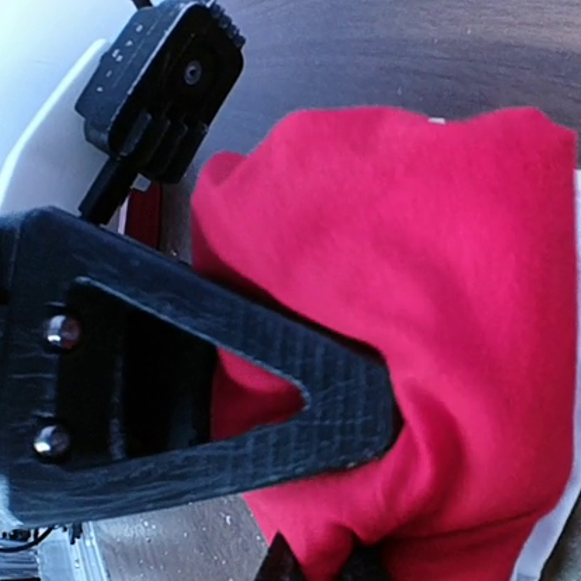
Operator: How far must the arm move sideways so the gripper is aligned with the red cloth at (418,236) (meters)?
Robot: right by 0.014 m
